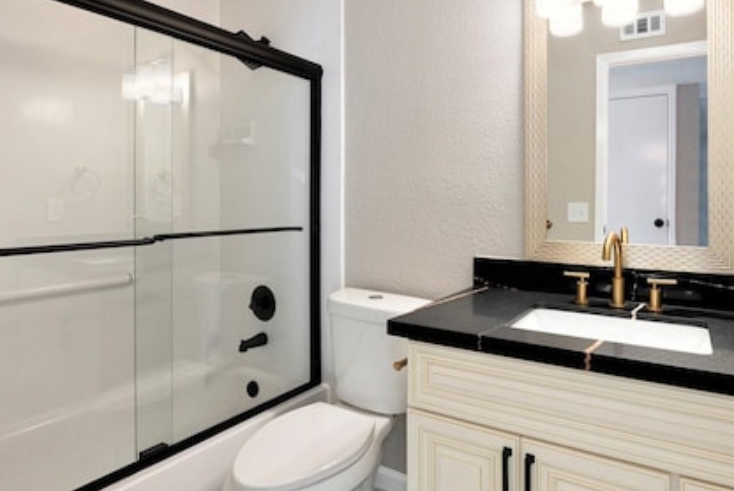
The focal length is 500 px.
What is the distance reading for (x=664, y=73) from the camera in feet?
4.35

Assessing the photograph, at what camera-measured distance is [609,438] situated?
1003 mm

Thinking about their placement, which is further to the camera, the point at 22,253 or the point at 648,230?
the point at 22,253

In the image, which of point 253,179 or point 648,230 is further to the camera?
point 253,179

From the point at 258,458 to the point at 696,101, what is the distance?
63.1 inches

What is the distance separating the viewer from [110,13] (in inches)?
59.8

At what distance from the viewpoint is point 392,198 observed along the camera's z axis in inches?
77.5

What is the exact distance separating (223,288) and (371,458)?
971 millimetres

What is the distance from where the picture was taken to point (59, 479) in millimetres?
1691

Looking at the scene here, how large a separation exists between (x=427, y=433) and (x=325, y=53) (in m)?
1.58

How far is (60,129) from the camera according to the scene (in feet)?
6.74

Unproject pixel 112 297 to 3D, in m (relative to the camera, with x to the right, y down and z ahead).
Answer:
(-0.98, 0.19, 2.15)

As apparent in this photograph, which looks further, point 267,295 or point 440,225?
point 267,295

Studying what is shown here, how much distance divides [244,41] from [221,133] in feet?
1.26

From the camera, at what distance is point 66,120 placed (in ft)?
6.78

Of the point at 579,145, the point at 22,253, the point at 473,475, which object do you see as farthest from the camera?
the point at 22,253

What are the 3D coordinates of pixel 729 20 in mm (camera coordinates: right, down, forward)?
(989, -613, 1196)

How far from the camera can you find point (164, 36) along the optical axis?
5.66 feet

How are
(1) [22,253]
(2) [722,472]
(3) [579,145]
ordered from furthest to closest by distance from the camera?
(1) [22,253] > (3) [579,145] > (2) [722,472]

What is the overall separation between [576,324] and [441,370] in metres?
0.44

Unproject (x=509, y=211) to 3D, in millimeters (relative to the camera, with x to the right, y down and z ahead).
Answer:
(494, -121, 1665)

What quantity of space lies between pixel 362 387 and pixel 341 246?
0.61 metres

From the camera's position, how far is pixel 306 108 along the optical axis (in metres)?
2.15
